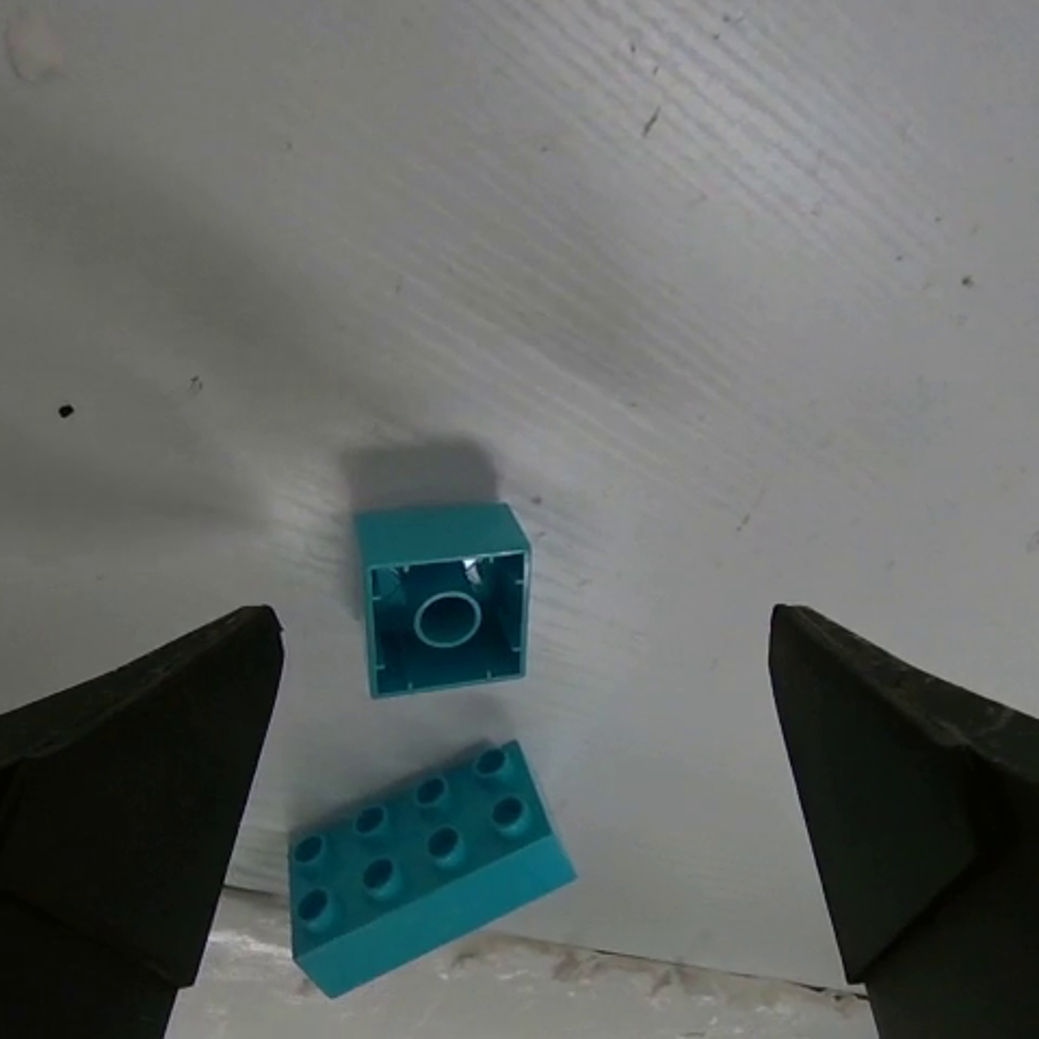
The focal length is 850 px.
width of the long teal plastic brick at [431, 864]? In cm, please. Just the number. 3.8
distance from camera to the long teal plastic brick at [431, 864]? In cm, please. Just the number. 18.9
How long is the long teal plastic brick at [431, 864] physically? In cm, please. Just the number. 6.1
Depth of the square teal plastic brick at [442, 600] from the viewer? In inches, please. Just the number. 6.7
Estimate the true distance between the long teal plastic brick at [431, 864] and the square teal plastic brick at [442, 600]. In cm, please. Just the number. 6.4
